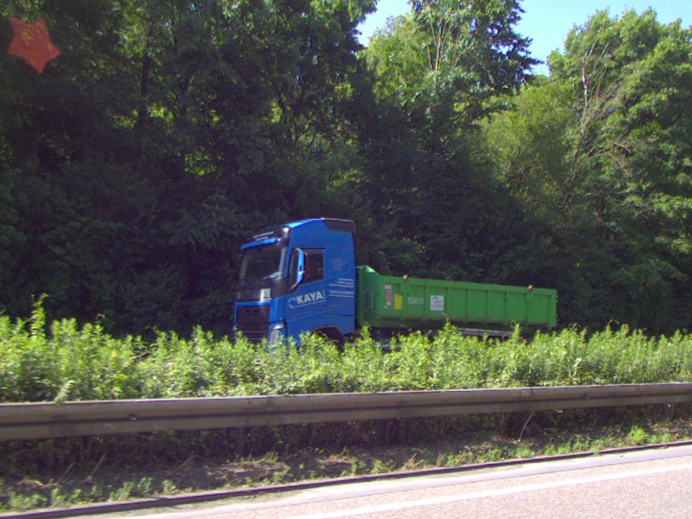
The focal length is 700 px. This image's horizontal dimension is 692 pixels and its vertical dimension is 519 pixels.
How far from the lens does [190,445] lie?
7.06 meters

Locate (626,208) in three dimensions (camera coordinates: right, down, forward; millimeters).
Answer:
(14971, -2536, 39756)

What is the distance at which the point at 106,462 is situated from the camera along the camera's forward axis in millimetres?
6661

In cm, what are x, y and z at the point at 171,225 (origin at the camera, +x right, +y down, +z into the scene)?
(-621, -115, 2466)

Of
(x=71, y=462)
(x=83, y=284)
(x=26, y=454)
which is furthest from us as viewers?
(x=83, y=284)

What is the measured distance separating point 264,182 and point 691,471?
859 inches

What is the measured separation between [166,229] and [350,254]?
30.6ft

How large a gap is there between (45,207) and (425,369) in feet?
54.1

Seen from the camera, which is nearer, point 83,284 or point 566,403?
point 566,403

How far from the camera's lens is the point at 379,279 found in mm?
17693

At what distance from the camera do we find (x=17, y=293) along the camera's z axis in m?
21.4

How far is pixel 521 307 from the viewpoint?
67.8 feet

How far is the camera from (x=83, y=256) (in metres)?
22.8

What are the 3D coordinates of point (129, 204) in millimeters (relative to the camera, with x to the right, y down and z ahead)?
(-7589, -1855, 24388)

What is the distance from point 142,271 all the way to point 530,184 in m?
18.8

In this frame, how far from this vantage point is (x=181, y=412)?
6729 millimetres

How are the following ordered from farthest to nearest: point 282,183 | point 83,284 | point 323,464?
point 282,183 > point 83,284 > point 323,464

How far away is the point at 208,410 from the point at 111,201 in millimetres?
19850

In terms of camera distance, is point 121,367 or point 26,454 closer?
point 26,454

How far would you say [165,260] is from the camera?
24.9m

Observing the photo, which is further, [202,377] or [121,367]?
[202,377]

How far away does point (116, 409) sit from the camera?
6.30 m

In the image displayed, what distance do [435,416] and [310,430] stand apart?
6.21ft
